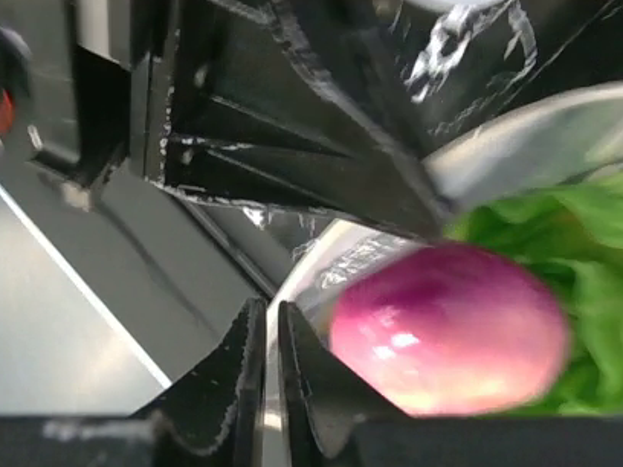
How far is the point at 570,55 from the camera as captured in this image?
341mm

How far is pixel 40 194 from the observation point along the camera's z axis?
0.503 meters

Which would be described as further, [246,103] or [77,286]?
[77,286]

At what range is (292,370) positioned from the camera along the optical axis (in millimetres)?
96

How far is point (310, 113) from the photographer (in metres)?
0.138

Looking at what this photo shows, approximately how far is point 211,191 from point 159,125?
27 mm

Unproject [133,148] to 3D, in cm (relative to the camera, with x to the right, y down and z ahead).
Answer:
(-4.3, -2.1, 14.3)

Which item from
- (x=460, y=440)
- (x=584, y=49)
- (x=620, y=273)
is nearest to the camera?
(x=460, y=440)

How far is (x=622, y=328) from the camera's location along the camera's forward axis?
198mm

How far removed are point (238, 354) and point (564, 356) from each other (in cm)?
13.6

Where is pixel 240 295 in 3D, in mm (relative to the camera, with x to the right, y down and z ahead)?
(-54, 47, 451)

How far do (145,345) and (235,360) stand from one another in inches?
16.57

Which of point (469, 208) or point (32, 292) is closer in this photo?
point (469, 208)

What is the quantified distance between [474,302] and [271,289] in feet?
0.886

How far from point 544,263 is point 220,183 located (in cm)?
11.9

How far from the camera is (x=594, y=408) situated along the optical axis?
0.204 metres

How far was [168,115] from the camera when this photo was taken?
12.9 centimetres

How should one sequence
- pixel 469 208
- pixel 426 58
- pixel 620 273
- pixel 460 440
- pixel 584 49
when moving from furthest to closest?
pixel 426 58, pixel 584 49, pixel 620 273, pixel 469 208, pixel 460 440

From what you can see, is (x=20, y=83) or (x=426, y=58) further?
(x=20, y=83)

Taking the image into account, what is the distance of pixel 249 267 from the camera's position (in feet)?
1.458

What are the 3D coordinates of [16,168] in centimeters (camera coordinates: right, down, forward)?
(-25.9, -5.7, 50.7)

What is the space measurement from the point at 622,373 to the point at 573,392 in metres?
0.017

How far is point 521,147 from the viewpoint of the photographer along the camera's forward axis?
14.9cm
